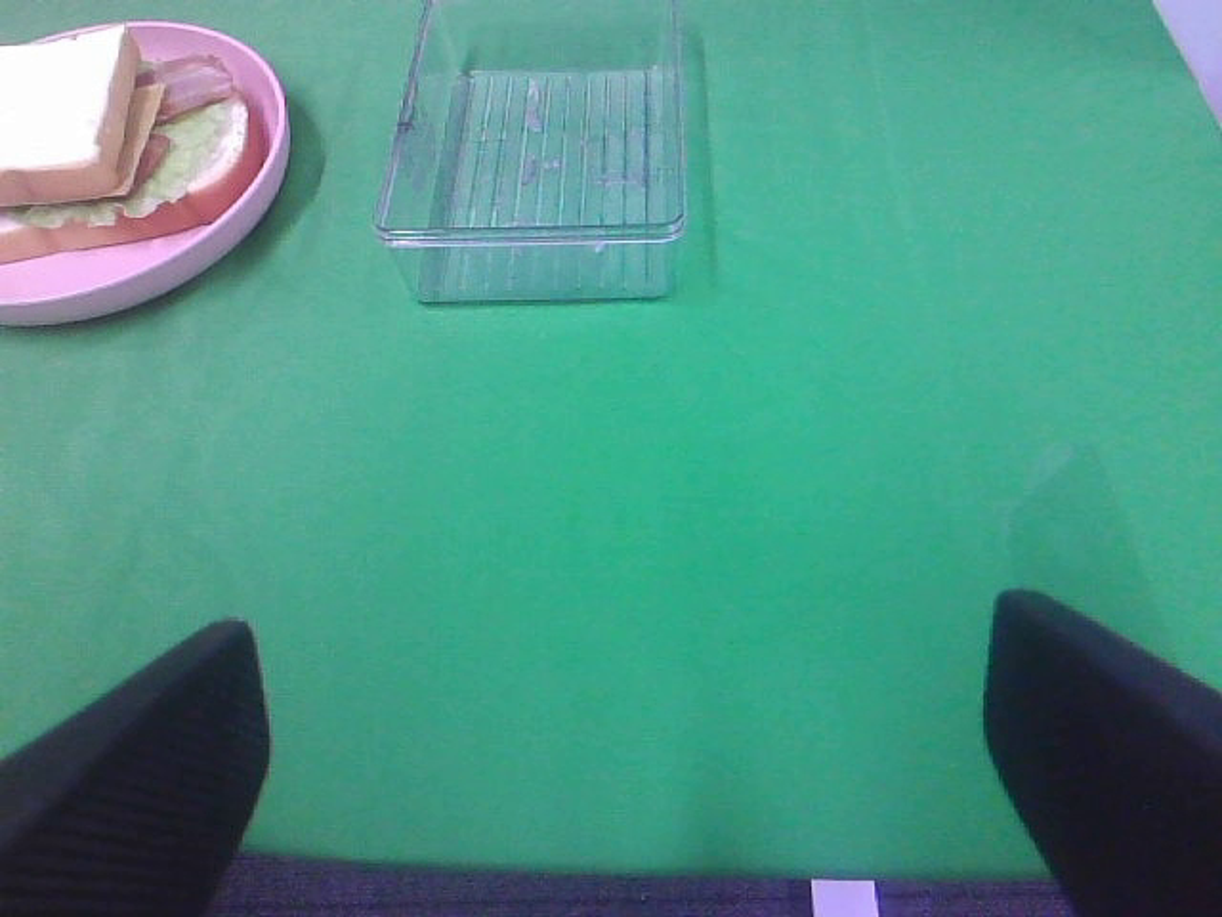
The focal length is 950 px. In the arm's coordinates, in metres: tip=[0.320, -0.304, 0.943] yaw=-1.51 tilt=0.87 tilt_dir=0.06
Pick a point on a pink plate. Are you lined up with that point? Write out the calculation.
Pink plate: pixel (100, 281)
Where the gripper would land if it went straight down: (594, 844)
Error right in the image ≈ -0.230 m
Error up in the image ≈ 0.245 m
Image right, in the arm's axes = (cos(yaw), sin(yaw)) = (cos(-1.51), sin(-1.51)) = (0.061, -0.998)
Image up, in the arm's axes = (-sin(yaw), cos(yaw)) = (0.998, 0.061)
Move = error right * image right + error up * image up = -0.230 * (0.061, -0.998) + 0.245 * (0.998, 0.061) = (0.230, 0.244) m
Goal = tip + move = (0.320, -0.304) + (0.230, 0.244) = (0.550, -0.060) m
Distance to move = sqrt(0.230^2 + 0.244^2) = 0.335 m
Lined up (within 0.02 m)? 0.335 >= 0.02, so no
